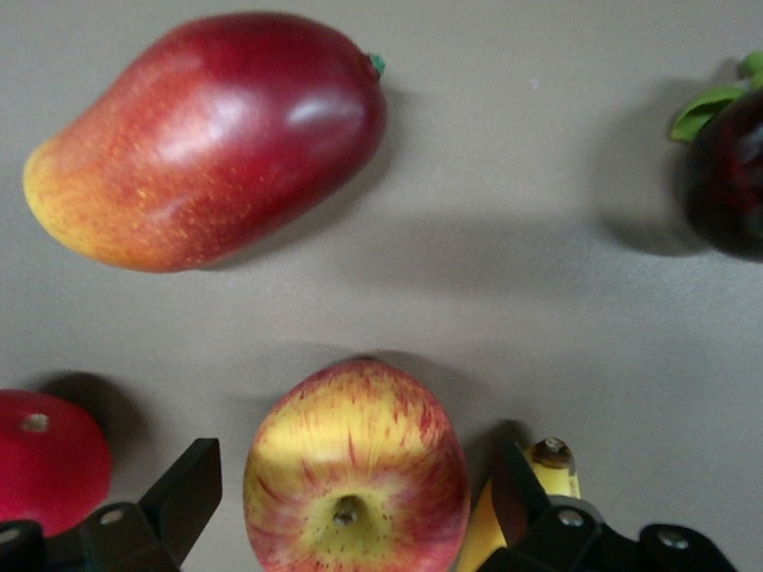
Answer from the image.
Would it be wrong to say the banana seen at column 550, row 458 is in the left half of the picture?
Yes
Which side of the apple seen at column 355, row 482 would I tap, left or right as seen in the image, to move it closer to the plain red round fruit seen at column 54, row 449?
Right
If the plain red round fruit seen at column 54, row 449 were pushed sideways toward the image's middle, would it go left or right?
Right
Does nudging the banana toward the left edge of the picture mean closing in on the apple sideways?
Yes
